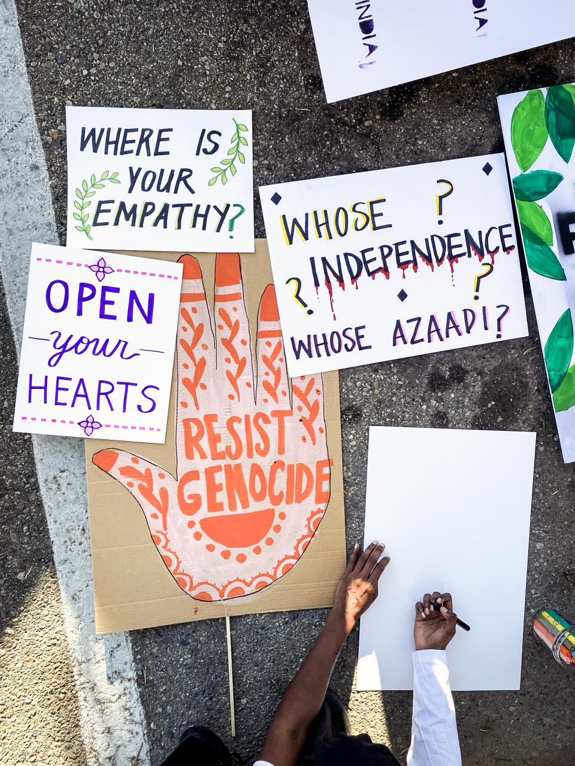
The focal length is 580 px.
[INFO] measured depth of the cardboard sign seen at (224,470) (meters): 1.20
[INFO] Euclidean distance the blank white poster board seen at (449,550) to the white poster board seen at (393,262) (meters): 0.63
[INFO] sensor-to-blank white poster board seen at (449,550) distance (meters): 1.25
